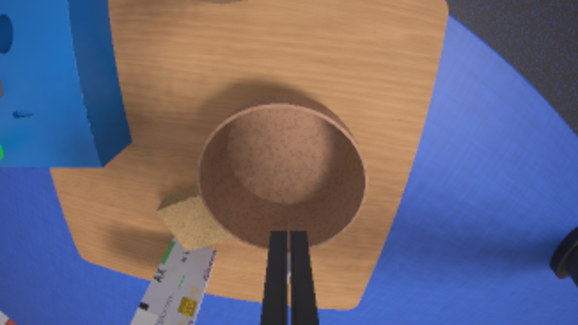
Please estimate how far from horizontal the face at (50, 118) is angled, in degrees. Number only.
0
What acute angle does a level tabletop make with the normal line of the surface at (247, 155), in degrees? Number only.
90
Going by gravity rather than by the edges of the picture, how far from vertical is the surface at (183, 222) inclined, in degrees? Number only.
90
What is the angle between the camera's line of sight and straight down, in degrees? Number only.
28
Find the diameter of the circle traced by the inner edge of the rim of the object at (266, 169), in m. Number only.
0.104
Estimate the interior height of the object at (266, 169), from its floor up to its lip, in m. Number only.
0.049
